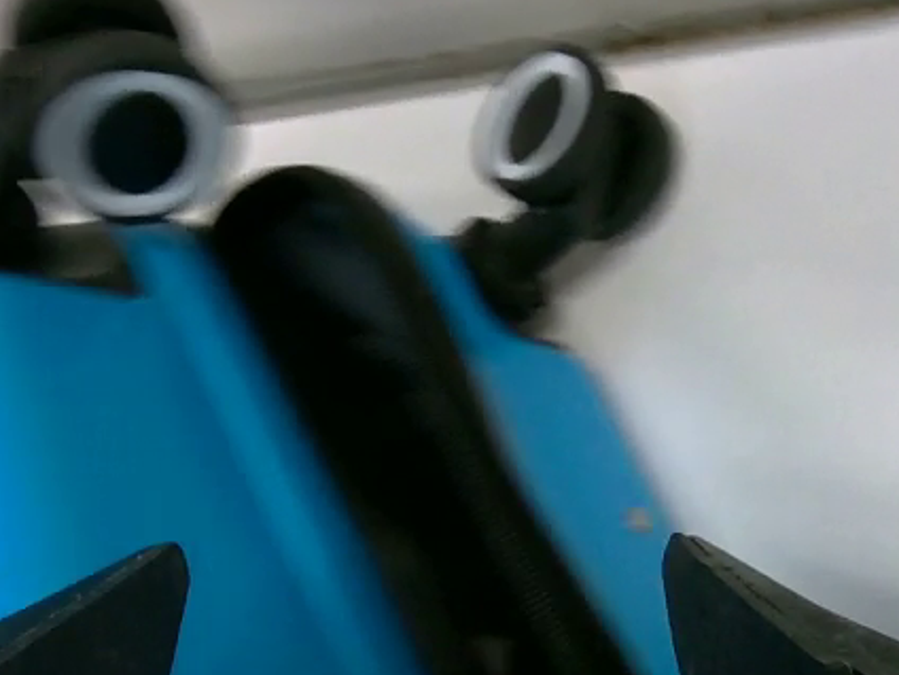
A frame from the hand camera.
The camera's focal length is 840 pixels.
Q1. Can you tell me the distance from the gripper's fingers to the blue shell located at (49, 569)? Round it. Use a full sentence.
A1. Measured from the fingertips, the blue shell located at (49, 569) is 7 cm away.

